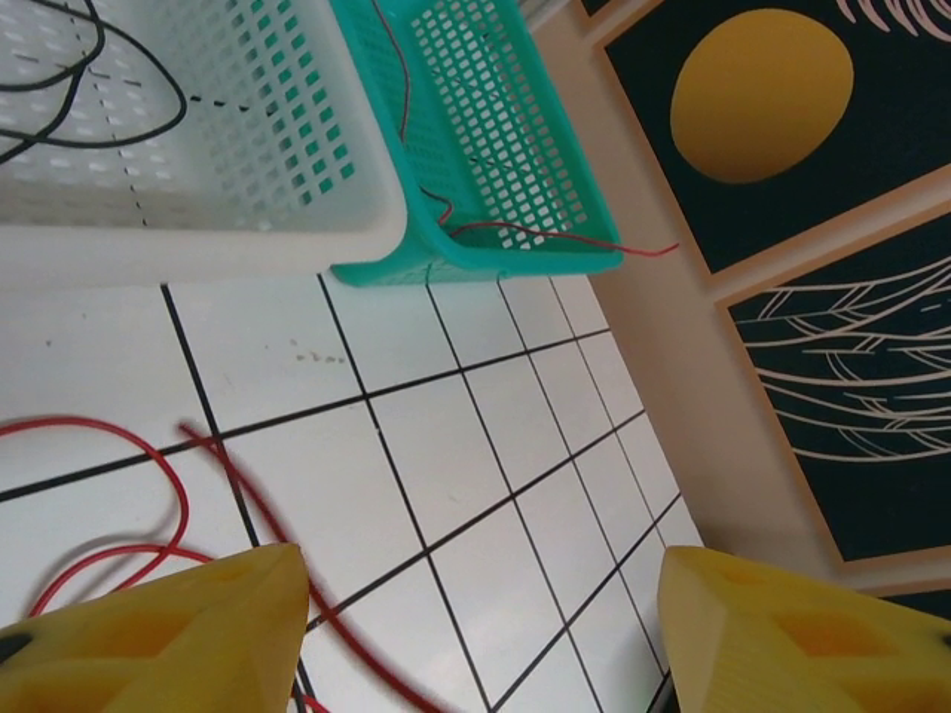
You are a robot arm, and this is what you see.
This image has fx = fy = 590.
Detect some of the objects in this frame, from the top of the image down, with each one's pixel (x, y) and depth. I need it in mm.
1. framed wall art: [767, 125]; 626 mm
2. teal plastic basket: [489, 137]; 529 mm
3. white plastic basket: [278, 158]; 299 mm
4. framed wall art: [847, 354]; 613 mm
5. red wire: [159, 459]; 255 mm
6. red wire: [64, 577]; 212 mm

